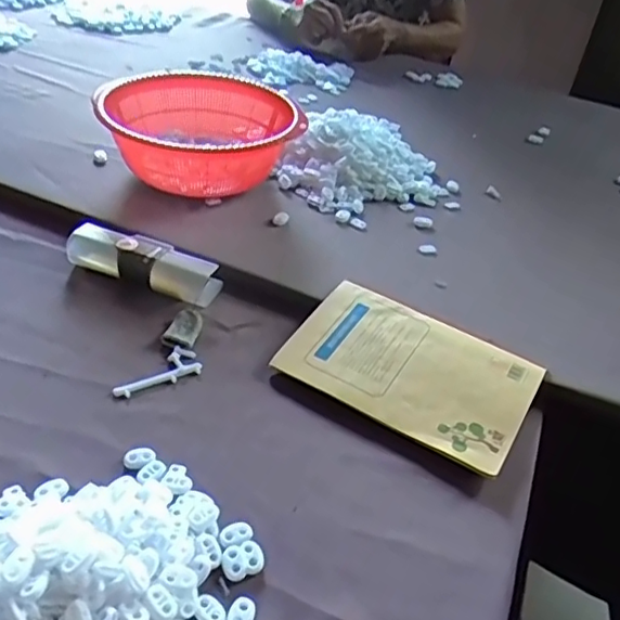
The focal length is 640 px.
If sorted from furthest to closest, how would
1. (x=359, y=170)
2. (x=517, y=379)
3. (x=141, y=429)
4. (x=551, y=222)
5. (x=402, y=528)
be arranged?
(x=359, y=170) > (x=551, y=222) > (x=517, y=379) > (x=141, y=429) > (x=402, y=528)

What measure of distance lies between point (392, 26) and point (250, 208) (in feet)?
2.551

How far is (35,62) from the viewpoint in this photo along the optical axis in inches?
44.40

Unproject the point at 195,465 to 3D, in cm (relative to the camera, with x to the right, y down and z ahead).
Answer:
(-8.6, 11.6, 48.0)

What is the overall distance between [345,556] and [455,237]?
0.422m

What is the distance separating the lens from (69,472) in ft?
1.525

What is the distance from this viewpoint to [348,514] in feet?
1.528

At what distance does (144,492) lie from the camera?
442 mm

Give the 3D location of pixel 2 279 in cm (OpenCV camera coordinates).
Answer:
(-30.6, -3.1, 63.8)

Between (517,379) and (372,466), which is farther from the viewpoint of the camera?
(517,379)

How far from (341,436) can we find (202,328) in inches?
6.86

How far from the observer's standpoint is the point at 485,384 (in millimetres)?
565

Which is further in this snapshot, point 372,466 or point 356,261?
point 356,261

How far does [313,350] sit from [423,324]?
0.367ft

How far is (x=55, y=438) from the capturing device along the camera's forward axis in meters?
0.489

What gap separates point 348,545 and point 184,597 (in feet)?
0.385

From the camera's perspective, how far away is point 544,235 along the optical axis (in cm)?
73.4

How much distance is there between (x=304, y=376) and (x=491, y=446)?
0.164 m

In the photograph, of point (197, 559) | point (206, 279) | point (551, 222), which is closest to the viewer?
point (197, 559)

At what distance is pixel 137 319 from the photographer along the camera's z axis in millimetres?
612

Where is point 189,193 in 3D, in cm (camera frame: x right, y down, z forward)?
(-14.5, -14.0, 77.0)

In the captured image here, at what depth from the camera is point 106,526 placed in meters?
0.402

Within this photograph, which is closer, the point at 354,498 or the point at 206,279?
the point at 354,498
